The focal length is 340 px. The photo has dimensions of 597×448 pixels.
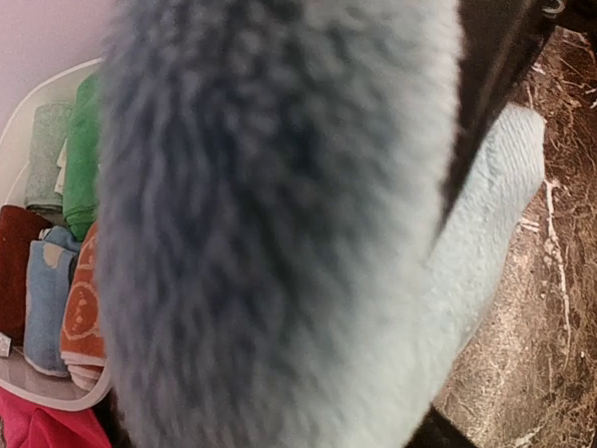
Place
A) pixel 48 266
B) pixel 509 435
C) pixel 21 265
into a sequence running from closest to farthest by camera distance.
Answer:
pixel 509 435, pixel 48 266, pixel 21 265

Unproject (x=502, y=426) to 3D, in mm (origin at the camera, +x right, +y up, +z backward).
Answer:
(169, -164, -214)

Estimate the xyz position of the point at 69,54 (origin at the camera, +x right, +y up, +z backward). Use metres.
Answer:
(-0.346, 0.262, -0.400)

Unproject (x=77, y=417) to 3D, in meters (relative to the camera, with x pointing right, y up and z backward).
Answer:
(-0.192, -0.169, -0.224)

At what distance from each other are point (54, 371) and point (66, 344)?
6.5 cm

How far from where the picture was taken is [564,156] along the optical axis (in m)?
0.275

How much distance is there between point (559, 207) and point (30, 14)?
675mm

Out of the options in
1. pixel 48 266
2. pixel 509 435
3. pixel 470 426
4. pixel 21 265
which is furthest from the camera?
pixel 21 265

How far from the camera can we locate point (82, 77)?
33.5 cm

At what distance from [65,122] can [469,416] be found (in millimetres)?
449

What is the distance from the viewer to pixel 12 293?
27.4cm

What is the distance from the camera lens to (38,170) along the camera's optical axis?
12.48 inches

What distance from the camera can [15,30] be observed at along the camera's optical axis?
0.298 m

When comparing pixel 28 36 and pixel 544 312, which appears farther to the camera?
pixel 28 36

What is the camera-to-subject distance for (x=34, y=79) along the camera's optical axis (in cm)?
35.6

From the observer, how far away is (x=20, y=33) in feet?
1.009

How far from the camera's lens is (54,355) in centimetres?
24.8

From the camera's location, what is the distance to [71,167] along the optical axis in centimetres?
27.7

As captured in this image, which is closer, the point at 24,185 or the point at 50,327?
the point at 50,327

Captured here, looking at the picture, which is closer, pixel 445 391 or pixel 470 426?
pixel 470 426

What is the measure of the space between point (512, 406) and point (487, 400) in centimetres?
2.5

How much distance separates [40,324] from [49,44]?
0.391 metres

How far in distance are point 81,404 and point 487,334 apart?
324 millimetres
